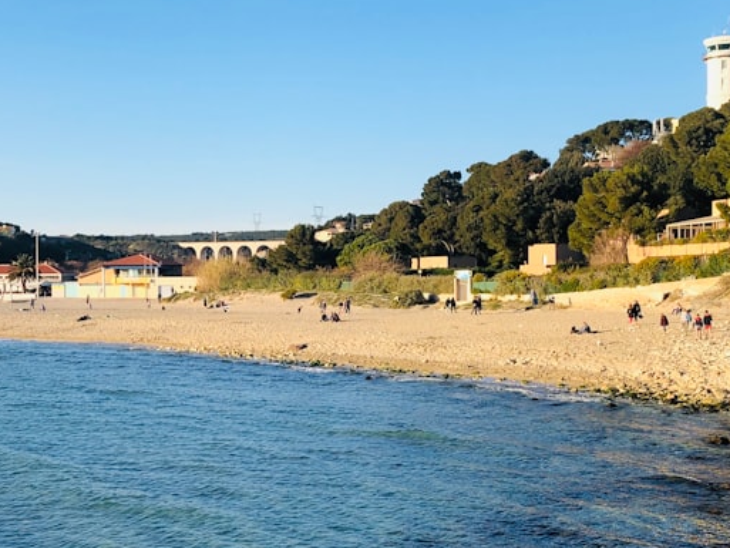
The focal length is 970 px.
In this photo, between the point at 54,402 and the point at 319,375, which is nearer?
the point at 54,402

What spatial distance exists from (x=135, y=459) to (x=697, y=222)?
175 ft

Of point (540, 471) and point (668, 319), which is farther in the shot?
point (668, 319)

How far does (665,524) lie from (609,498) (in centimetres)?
220

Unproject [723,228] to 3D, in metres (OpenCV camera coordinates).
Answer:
(23.38, -2.93, 62.76)

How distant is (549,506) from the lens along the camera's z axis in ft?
64.1

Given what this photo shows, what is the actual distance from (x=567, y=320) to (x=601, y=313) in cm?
386

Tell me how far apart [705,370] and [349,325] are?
3289 cm

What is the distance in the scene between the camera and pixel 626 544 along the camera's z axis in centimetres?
1656

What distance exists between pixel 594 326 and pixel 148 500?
34053 millimetres

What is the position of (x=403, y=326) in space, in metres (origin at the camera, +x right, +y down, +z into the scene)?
(2.42, 3.32, 60.33)

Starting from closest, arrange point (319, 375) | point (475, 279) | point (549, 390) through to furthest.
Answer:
point (549, 390) → point (319, 375) → point (475, 279)

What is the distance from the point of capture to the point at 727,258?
57.0 m

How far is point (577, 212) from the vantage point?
77.7 metres

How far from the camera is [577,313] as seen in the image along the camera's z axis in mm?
57884

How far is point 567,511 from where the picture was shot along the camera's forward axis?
62.5 ft

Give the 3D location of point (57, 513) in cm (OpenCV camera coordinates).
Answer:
(-645, 504, 2045)

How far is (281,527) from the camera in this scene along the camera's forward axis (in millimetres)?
18691

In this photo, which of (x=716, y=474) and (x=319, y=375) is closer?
(x=716, y=474)

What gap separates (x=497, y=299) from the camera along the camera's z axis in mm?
68718

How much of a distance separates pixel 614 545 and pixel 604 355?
25256mm

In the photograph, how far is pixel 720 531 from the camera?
17009mm

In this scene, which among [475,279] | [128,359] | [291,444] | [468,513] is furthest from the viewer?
[475,279]
